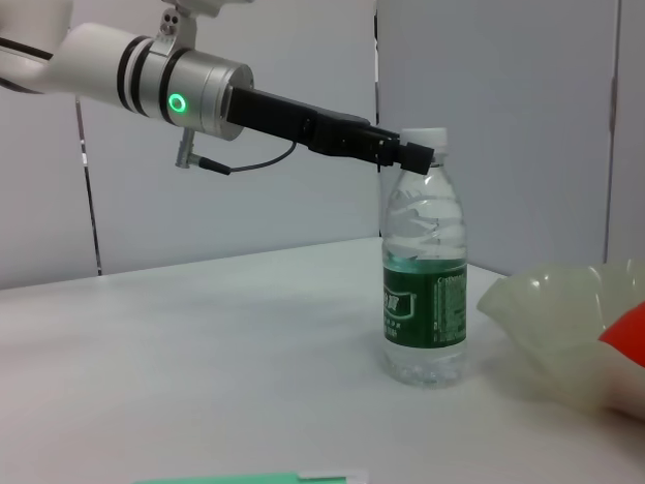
- farthest of the spot at pixel (452,12) and the bottle near (425,273): the spot at pixel (452,12)
- farther one between the spot at pixel (446,353) and the spot at pixel (455,134): the spot at pixel (455,134)
- the spot at pixel (134,421) z distance from camera: 41.4 cm
- the spot at pixel (39,204) depth from viewpoint: 76.5 cm
